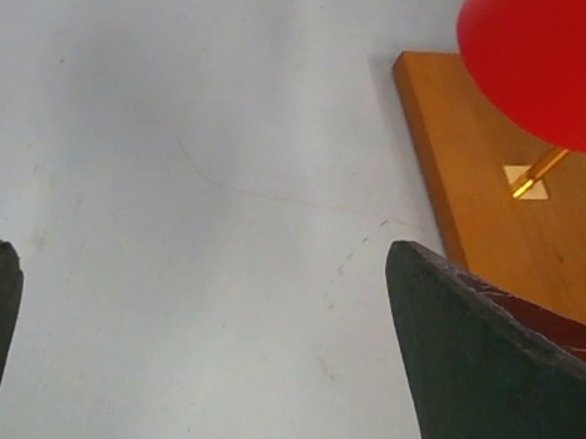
**Question:** Identify the one closer to the camera: the spot at pixel 568,159 or the spot at pixel 549,430. Format: JSON
**Answer:** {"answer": "spot at pixel 549,430"}

**Question:** quick check: the spot at pixel 197,186 or the spot at pixel 547,45 closer to cam? Format: JSON
**Answer:** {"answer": "spot at pixel 547,45"}

**Question:** Looking at this photo, what's the depth of the spot at pixel 128,307 in cm? A rough figure will do. Format: JSON
**Answer:** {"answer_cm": 34}

